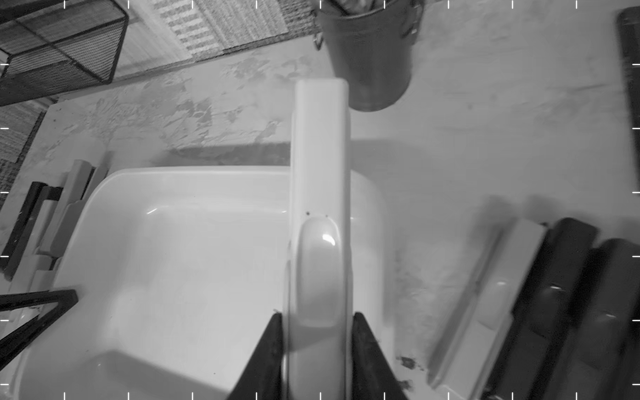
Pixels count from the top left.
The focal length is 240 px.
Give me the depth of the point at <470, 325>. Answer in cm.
18.0
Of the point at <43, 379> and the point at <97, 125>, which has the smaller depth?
point at <43, 379>
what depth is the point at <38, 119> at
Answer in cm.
53.7
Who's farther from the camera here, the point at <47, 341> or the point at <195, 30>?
point at <195, 30>
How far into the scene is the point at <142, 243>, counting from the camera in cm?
32.3
